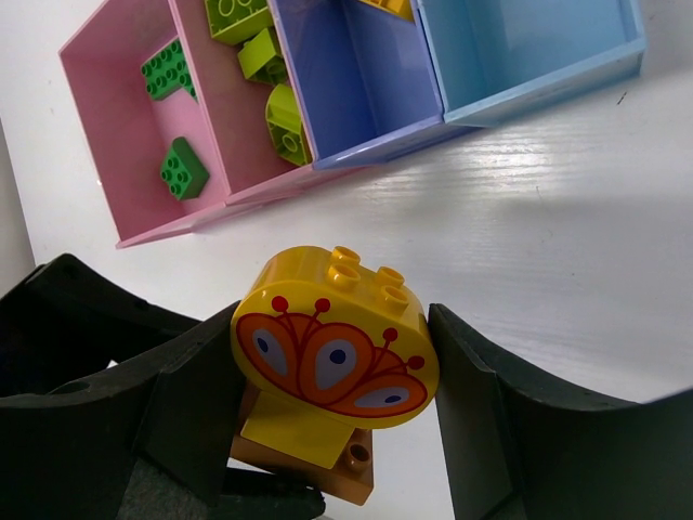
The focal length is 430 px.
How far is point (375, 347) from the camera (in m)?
0.12
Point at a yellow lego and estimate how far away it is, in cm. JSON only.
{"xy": [330, 338], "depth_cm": 11.7}
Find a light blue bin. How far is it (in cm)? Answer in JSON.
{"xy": [511, 59], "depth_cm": 22.7}
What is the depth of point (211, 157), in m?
0.37
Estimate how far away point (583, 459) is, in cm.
5.2
